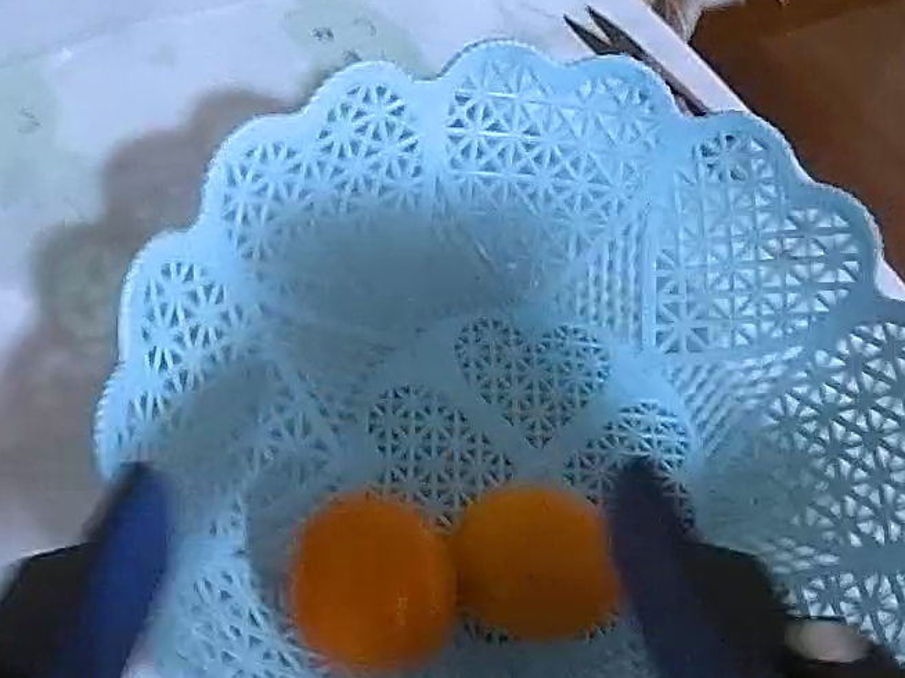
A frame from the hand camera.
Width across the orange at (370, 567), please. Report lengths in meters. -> 0.035 meters
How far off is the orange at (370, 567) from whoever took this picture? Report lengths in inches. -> 6.6 inches
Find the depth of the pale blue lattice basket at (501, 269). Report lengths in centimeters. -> 25.7 centimeters
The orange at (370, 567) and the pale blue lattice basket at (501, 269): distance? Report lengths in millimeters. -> 115 millimeters
